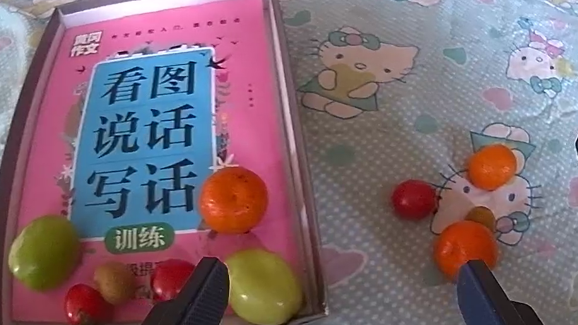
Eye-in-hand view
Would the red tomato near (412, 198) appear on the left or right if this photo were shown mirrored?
Left
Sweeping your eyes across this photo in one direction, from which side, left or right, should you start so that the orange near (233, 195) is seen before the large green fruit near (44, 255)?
Right
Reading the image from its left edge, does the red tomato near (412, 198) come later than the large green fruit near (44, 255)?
Yes
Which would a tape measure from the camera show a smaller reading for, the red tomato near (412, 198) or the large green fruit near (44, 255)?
The large green fruit
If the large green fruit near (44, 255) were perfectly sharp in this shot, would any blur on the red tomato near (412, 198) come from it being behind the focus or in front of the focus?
Behind the focus
